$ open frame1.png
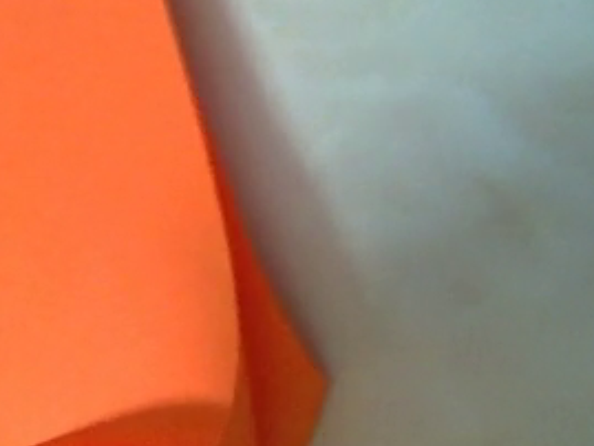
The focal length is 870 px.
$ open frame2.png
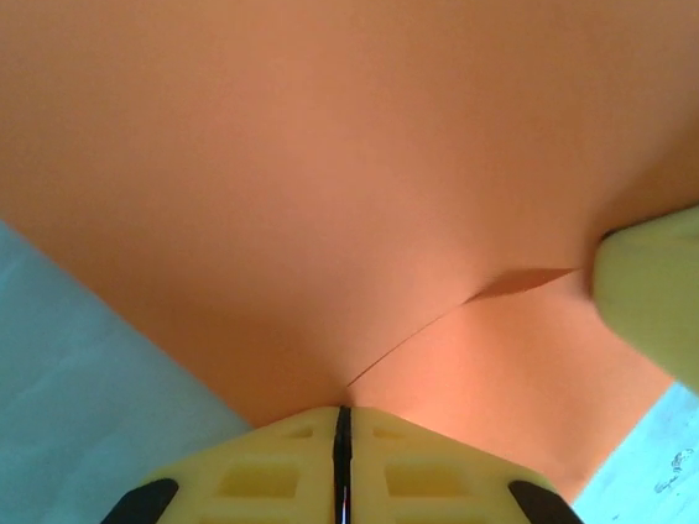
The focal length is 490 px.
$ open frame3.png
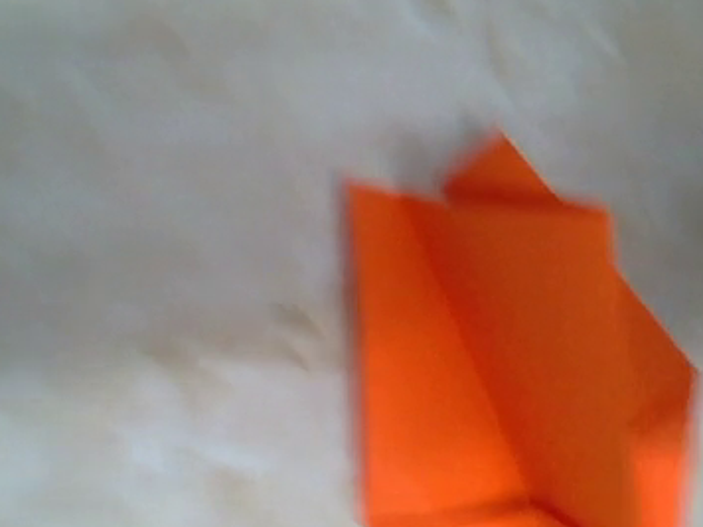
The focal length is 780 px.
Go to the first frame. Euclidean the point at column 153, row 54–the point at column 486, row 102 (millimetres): 32
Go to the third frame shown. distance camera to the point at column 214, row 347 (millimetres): 208
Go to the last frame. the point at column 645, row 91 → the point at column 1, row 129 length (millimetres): 219
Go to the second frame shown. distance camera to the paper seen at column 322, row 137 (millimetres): 72
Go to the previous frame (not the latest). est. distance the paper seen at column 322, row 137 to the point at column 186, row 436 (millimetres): 53
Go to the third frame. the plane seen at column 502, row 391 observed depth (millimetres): 233
